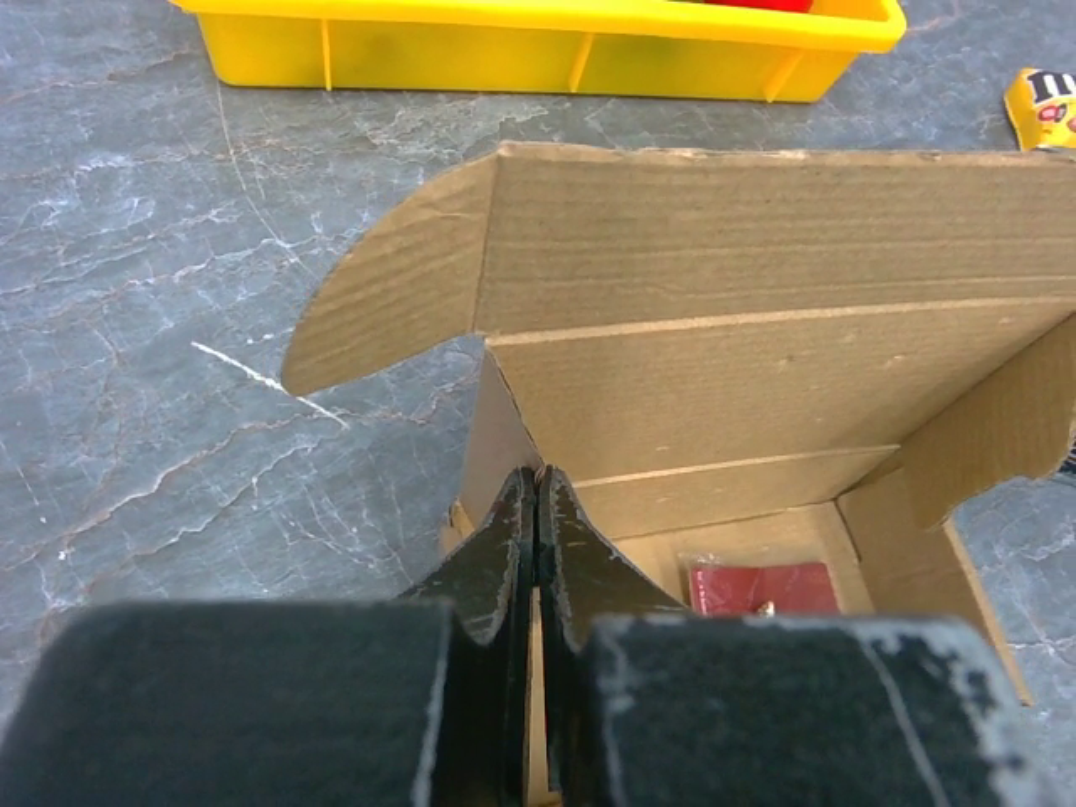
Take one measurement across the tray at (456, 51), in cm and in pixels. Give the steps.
True size: about 34.8 cm
Edge pixels: (207, 52), (888, 52)
Size in pixels = 888 - 207 = 681 px
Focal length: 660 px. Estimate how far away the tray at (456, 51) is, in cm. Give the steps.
Distance = focal length * true size / size in pixels = 660 * 34.8 / 681 = 33.7 cm
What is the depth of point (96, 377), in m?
0.244
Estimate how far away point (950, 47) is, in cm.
47.9
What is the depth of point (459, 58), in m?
0.316
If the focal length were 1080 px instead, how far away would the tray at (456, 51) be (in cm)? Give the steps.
Distance = focal length * true size / size in pixels = 1080 * 34.8 / 681 = 55.2 cm
